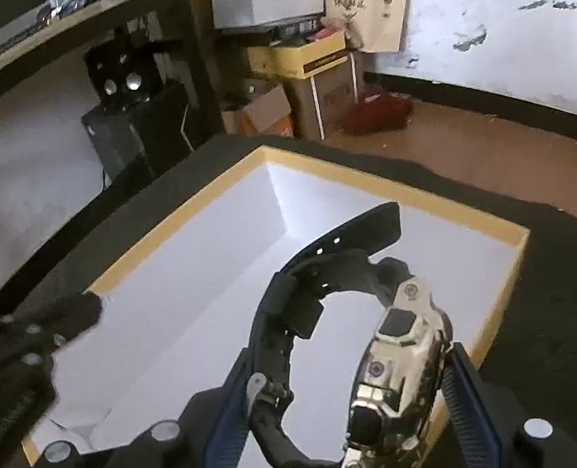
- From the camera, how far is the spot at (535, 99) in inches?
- 47.9 inches
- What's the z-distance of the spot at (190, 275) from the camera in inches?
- 13.3 inches
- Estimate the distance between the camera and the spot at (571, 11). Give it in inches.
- 35.7 inches
